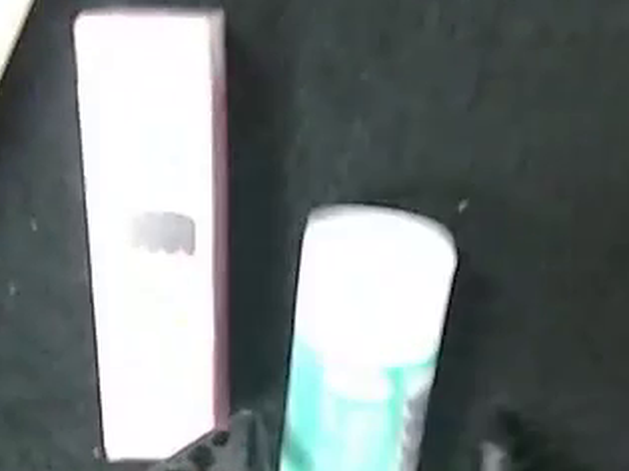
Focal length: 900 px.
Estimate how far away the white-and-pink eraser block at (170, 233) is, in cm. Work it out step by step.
Actual span ≈ 1.8 cm
Edges: (88, 235), (224, 232)
Span in pixels = √((224 - 88)² + (235 - 232)²) = 136 px
Depth = focal length × actual span / span in pixels = 900 × 1.8 / 136 = 11.9 cm
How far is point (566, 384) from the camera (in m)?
0.14
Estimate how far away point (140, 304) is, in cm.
12.3
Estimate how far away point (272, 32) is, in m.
0.12
